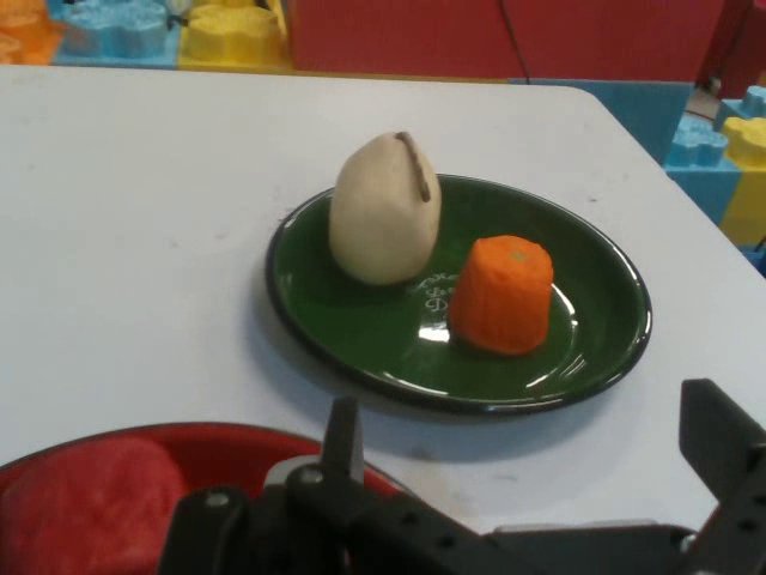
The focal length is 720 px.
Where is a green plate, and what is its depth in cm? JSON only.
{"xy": [597, 301], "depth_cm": 44.5}
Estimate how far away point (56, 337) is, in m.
0.388
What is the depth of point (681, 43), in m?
1.046
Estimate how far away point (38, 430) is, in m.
0.339
